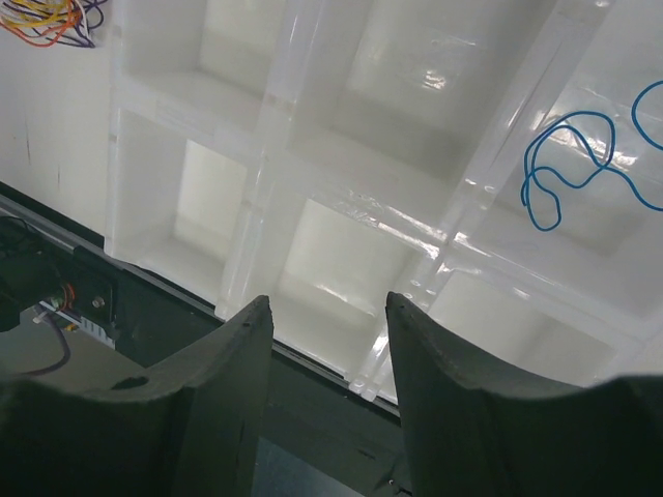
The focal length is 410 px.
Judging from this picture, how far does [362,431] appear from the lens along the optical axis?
431 mm

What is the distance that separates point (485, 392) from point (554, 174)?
0.249m

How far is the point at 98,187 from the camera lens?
41.6 cm

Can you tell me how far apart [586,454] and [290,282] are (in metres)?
0.347

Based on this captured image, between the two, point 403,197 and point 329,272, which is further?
point 329,272

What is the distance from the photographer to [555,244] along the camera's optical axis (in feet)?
0.877

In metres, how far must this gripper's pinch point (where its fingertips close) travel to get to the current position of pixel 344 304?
0.223

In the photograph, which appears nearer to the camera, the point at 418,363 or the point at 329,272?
the point at 418,363

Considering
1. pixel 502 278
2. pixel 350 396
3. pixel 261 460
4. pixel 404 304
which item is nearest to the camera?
pixel 404 304

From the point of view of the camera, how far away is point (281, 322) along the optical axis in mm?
366

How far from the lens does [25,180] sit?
451 mm

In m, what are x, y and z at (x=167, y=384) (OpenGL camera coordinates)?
(-0.029, -0.023, -0.071)

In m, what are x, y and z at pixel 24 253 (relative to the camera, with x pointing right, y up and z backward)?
(-0.357, 0.001, -0.463)

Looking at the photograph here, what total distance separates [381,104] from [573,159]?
13.1 centimetres

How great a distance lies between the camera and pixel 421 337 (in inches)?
3.91

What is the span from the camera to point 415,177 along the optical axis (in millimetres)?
281

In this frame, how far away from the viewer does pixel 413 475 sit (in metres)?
0.104

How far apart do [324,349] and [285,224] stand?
11.9 centimetres

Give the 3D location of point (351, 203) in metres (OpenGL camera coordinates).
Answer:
(0.011, 0.030, -0.241)

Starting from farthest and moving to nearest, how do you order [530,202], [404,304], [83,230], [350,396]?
[83,230] > [350,396] > [530,202] > [404,304]

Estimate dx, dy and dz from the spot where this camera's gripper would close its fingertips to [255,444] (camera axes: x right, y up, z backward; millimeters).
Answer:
(-21, -37, 35)

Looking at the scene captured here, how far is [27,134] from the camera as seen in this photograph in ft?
1.374

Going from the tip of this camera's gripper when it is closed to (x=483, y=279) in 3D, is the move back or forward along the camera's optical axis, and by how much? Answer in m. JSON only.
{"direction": "forward", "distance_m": 0.085}

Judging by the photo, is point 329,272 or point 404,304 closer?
point 404,304

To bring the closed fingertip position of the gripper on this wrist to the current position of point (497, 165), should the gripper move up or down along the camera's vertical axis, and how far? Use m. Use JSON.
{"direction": "up", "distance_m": 0.063}

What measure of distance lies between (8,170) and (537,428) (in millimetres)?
576

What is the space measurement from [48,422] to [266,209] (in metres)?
0.233
